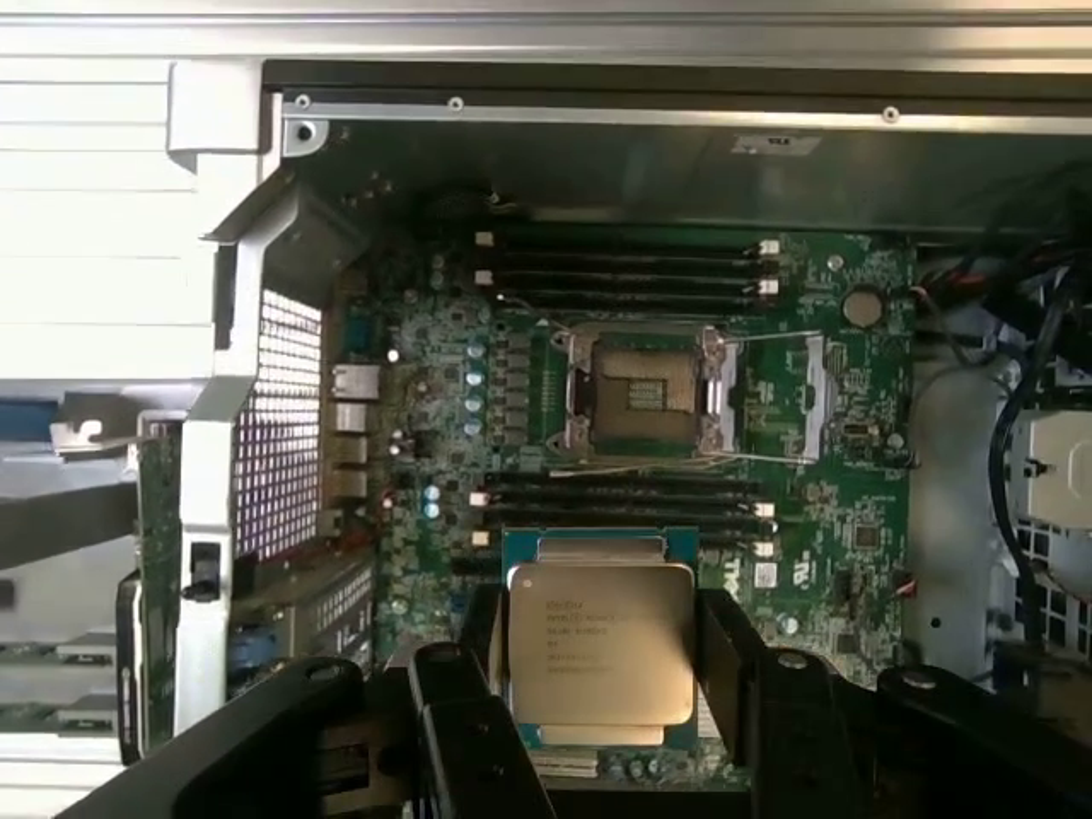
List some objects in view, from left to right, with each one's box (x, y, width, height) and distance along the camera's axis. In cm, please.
1. green expansion card: [136, 421, 47, 330]; 32.5 cm
2. green expansion card: [336, 224, 579, 563]; 36.2 cm
3. black RAM slot: [450, 553, 52, 25]; 36.4 cm
4. black RAM slot: [476, 253, 302, 27]; 36.1 cm
5. black RAM slot: [478, 234, 285, 32]; 36.1 cm
6. black RAM slot: [483, 505, 288, 32]; 35.8 cm
7. black RAM slot: [485, 471, 278, 26]; 36.3 cm
8. black RAM slot: [486, 498, 278, 28]; 36.2 cm
9. black RAM slot: [491, 270, 268, 29]; 36.2 cm
10. black RAM slot: [497, 290, 269, 27]; 36.0 cm
11. metal CPU socket: [508, 563, 186, 164]; 13.2 cm
12. metal CPU socket: [548, 322, 191, 137]; 36.3 cm
13. black RAM slot: [700, 531, 56, 20]; 36.0 cm

